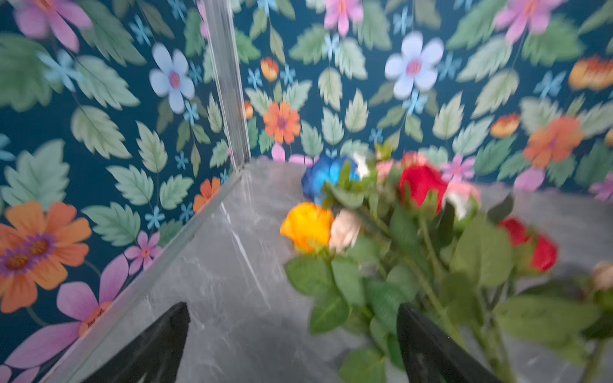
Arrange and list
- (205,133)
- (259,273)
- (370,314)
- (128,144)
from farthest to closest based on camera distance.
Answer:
(205,133)
(128,144)
(259,273)
(370,314)

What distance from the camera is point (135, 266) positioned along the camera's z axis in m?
0.307

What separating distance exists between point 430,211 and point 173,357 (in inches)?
9.72

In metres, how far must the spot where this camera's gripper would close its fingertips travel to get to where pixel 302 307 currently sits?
0.148

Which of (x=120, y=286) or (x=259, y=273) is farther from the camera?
(x=120, y=286)

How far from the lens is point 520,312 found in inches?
6.72

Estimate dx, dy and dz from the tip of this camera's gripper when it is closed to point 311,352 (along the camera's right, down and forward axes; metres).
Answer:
(0.014, 0.087, 0.101)

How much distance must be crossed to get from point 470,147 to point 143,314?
558 millimetres

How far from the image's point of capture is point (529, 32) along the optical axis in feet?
1.012

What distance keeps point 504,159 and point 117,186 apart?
0.635m

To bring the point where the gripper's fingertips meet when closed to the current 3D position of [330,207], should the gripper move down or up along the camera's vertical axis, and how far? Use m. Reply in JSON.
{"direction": "up", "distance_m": 0.032}

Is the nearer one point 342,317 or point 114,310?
point 342,317

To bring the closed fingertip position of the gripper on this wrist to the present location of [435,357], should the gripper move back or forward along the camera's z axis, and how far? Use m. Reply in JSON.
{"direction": "back", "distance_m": 0.025}

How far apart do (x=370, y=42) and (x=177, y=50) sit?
30.7 centimetres

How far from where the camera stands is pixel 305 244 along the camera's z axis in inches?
10.35

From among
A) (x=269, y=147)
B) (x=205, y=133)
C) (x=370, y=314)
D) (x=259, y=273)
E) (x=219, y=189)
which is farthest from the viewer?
(x=269, y=147)

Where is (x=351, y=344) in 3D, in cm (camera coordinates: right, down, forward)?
(5.2, 13.3, 20.0)

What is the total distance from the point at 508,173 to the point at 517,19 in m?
0.238

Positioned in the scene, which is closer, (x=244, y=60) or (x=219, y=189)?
(x=244, y=60)

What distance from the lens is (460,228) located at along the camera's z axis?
23.2cm

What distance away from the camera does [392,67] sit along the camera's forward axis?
1.199ft

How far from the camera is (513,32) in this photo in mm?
312

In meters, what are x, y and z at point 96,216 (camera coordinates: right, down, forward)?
(-0.244, 0.027, 0.260)

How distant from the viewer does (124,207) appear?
0.291 metres

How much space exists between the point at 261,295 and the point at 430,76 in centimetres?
41.2

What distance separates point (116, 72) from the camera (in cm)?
25.7

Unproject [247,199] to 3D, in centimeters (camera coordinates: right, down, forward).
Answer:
(-8.7, 1.1, 38.3)
